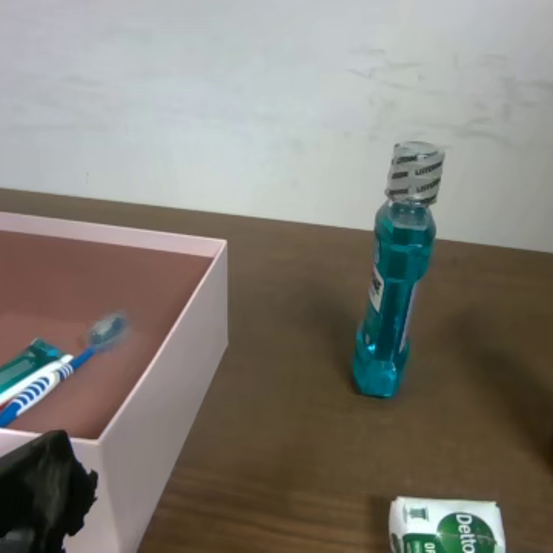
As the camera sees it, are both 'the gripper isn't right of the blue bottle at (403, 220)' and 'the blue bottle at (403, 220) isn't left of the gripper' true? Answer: yes
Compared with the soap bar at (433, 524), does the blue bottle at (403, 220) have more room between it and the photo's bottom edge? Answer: yes
